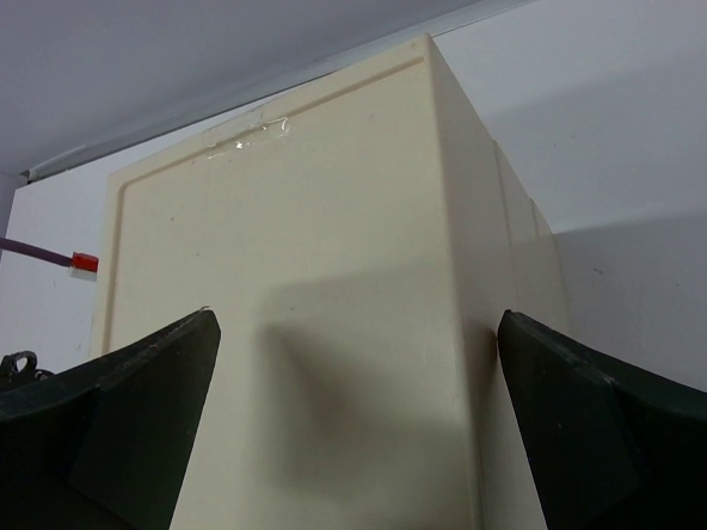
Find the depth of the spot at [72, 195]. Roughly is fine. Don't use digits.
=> Seventy-three centimetres
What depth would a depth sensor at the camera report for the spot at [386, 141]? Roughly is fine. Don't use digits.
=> Fifteen centimetres
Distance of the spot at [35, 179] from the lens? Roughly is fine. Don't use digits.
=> Eighty-three centimetres
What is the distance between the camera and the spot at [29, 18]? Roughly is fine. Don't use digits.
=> Forty-six centimetres
